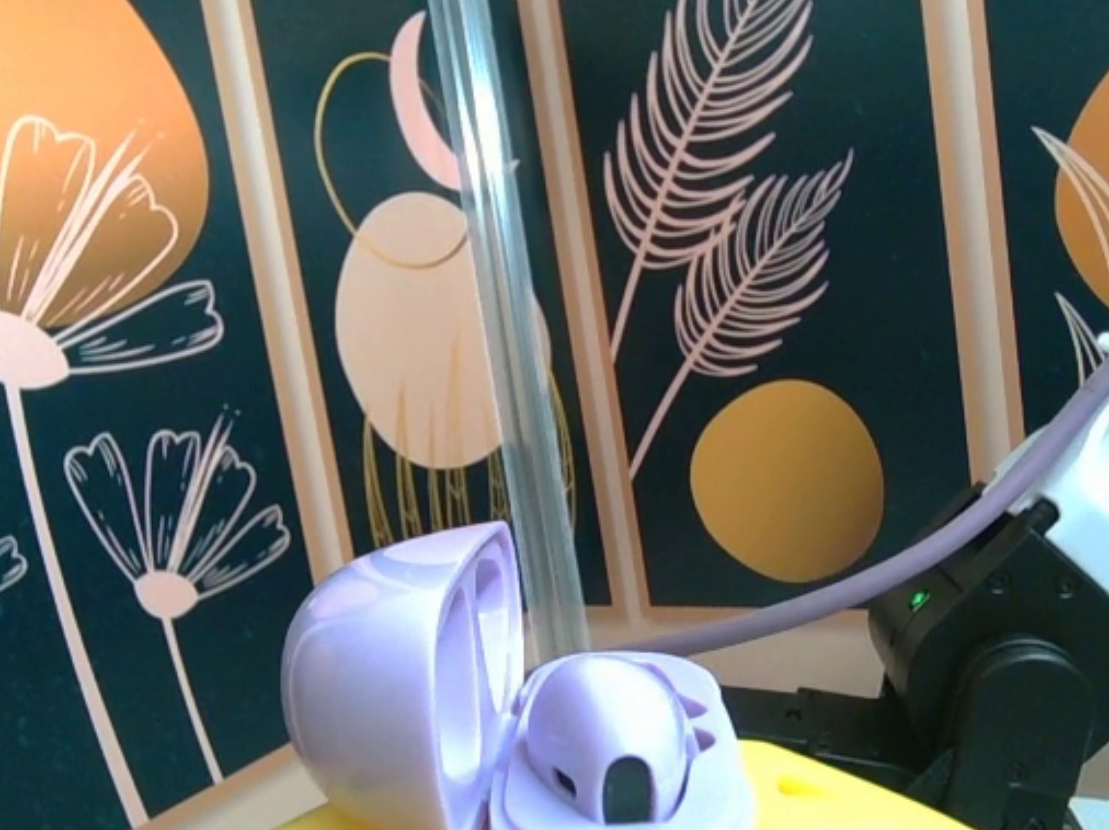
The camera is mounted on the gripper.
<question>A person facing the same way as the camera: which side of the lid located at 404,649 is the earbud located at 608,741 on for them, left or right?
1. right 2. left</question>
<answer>1. right</answer>
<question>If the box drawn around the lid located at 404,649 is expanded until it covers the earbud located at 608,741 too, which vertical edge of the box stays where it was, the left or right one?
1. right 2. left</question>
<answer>2. left</answer>
